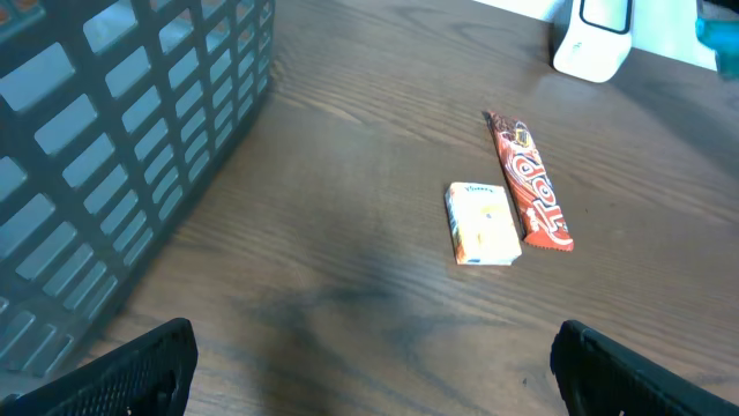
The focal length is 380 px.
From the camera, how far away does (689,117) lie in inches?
20.55

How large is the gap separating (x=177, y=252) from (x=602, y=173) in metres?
0.445

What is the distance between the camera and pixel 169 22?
179mm

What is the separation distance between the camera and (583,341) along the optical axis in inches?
3.30

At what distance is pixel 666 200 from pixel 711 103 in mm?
254

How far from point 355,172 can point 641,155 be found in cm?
36.3

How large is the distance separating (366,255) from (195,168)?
15.1 cm

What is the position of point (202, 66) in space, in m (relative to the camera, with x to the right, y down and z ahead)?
(-0.102, -0.086, 0.224)

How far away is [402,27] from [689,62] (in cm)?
48.0

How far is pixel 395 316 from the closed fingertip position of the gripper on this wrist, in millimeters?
210

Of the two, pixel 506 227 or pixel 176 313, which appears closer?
pixel 176 313

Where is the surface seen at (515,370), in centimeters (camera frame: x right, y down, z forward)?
(11.3, 12.7, 29.4)

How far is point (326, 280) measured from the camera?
0.303 meters

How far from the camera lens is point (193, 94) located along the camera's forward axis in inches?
8.94

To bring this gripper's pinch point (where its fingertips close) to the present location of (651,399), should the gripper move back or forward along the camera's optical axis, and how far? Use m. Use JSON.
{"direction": "back", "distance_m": 0.031}

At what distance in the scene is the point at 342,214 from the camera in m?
0.337

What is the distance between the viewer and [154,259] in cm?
28.3

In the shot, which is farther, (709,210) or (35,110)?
(709,210)

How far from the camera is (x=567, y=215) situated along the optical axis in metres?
0.385

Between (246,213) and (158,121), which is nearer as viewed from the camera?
(158,121)

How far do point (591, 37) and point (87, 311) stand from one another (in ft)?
1.932

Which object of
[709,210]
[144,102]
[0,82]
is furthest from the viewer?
[709,210]

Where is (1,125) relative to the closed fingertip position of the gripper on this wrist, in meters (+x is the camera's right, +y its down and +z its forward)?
(-0.120, -0.061, 0.026)

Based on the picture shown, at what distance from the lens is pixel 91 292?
212 mm

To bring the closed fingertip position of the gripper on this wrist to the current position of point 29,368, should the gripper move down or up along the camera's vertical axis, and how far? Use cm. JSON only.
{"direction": "down", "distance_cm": 4.6}

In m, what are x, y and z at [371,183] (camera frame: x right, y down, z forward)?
(-0.001, -0.025, 0.362)

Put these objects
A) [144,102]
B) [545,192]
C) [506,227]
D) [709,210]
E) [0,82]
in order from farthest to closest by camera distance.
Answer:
[709,210] > [545,192] > [506,227] > [144,102] > [0,82]
